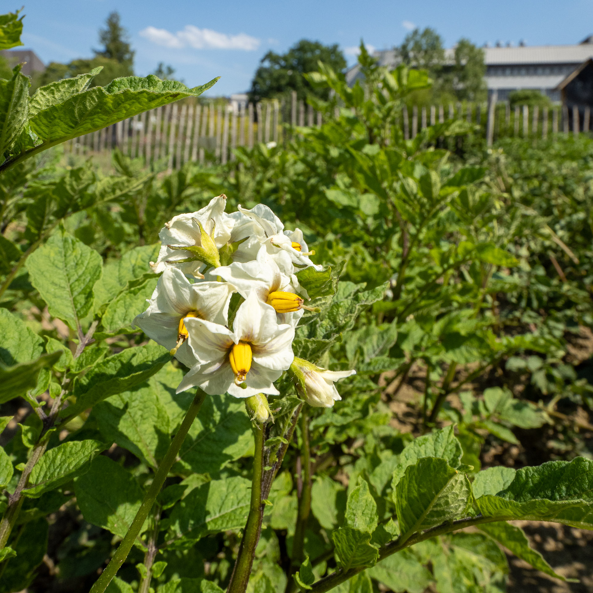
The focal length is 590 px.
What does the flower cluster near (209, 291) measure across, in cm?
5 cm
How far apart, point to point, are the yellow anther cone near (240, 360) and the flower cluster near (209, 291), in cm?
2 cm
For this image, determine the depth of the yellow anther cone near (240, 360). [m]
0.15 m
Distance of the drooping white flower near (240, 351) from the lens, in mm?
149 mm
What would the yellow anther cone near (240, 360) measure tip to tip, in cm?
1 cm
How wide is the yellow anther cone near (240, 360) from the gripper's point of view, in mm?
6 mm
